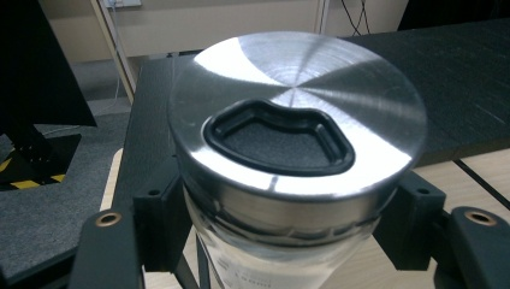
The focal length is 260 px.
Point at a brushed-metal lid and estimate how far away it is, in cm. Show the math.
Location: (297, 113)
Edges: (173, 136), (425, 136)
Size in the image = 425 - 173 = 252 px
Real size ≈ 5.8 cm
Depth = focal length × real size / size in the image = 260 × 5.8 / 252 = 6.0 cm
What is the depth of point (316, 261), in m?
0.068
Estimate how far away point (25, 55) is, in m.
1.019
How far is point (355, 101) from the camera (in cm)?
6.8
